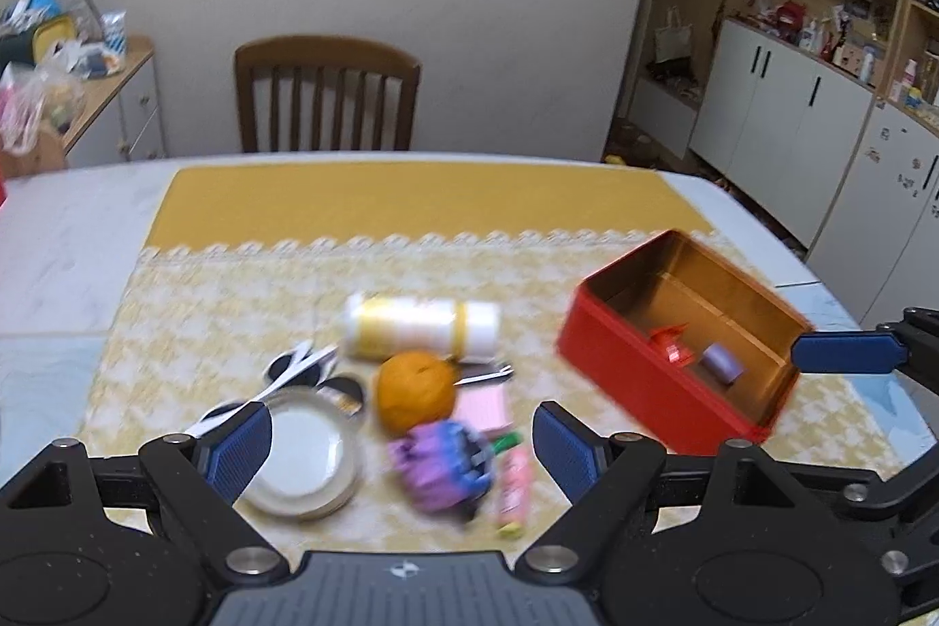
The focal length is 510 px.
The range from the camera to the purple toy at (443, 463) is two hundred fifty-eight millimetres.
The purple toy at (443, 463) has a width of fifty-seven millimetres.
